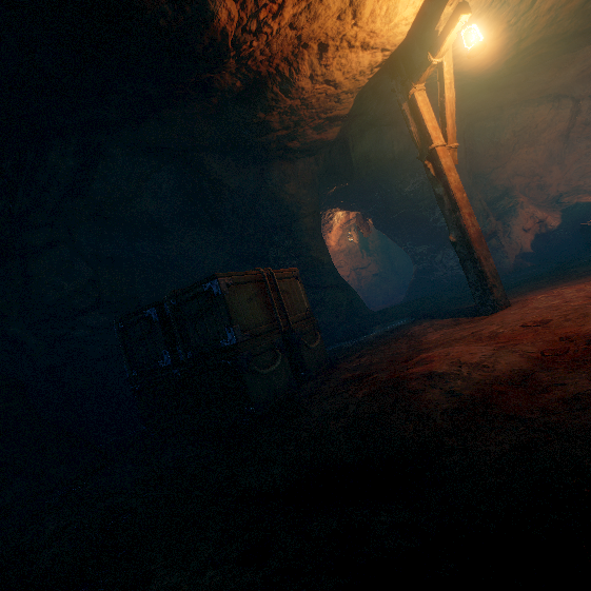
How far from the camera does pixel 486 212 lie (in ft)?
37.7

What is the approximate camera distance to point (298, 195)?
910 cm

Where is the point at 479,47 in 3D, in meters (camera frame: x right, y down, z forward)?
(2.45, -3.30, 4.51)

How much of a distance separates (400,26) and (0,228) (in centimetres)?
676

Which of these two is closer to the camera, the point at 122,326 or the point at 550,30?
the point at 122,326

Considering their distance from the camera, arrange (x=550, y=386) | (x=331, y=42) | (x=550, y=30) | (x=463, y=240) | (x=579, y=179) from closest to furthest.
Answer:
(x=550, y=386) → (x=331, y=42) → (x=463, y=240) → (x=550, y=30) → (x=579, y=179)

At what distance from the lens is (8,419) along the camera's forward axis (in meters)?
3.72

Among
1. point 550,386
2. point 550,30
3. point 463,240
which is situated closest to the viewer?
point 550,386

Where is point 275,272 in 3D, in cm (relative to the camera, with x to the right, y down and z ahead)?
(-30, -35, 495)

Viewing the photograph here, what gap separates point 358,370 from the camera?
4479 mm

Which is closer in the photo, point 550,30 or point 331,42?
point 331,42

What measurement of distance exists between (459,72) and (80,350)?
32.2ft

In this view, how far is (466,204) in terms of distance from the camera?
5.59 m

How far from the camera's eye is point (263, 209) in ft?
30.2

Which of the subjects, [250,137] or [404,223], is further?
[404,223]

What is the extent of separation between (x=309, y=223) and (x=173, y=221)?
11.6 feet

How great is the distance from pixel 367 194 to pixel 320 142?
5907mm

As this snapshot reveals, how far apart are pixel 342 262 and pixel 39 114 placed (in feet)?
52.1

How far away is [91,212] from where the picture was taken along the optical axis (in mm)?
6639

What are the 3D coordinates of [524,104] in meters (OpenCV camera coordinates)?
(7.30, -6.11, 10.94)

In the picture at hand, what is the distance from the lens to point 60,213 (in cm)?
625

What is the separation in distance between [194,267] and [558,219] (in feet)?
41.9

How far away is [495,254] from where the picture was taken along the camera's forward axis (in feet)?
36.8
